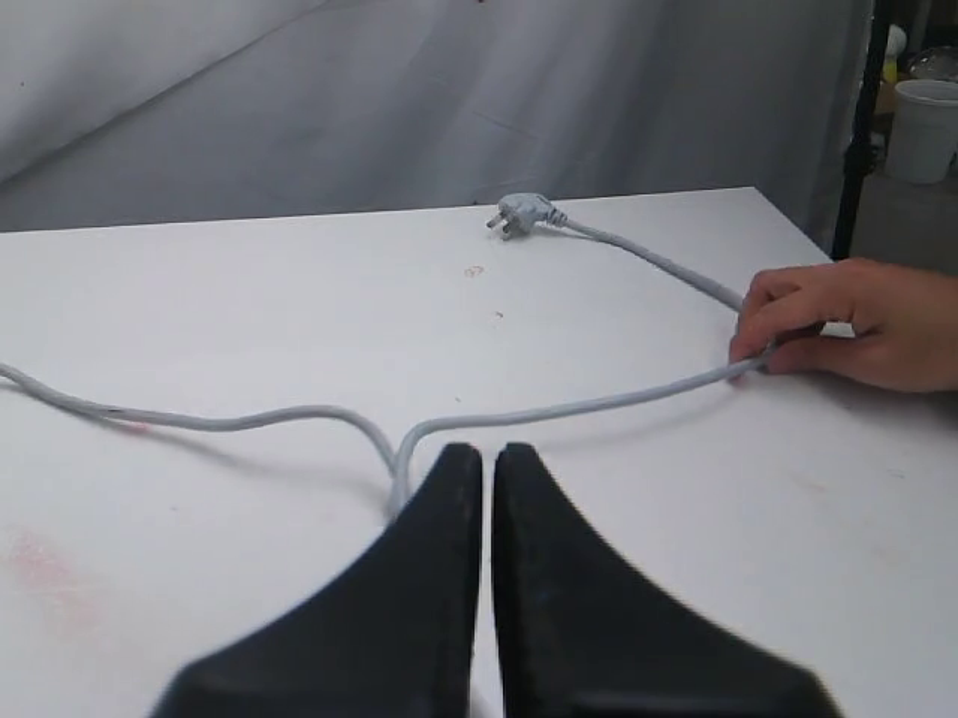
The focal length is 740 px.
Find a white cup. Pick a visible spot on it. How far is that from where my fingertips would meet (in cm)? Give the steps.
Where the fingertips would meet: pixel (487, 533), depth ≈ 12.0 cm
White cup: pixel (922, 129), depth ≈ 233.0 cm
Forward = object depth − fingertip depth = 233.0 − 12.0 = 221.0 cm
Right of the fingertips ≈ 139.1 cm
Down from the fingertips ≈ -65.1 cm
Straight-line distance = √(forward² + right² + down²) = √(221.0² + 139.1² + (-65.1)²) = 269.1 cm
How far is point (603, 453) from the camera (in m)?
0.39
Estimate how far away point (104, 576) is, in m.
0.34
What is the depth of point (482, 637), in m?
0.31
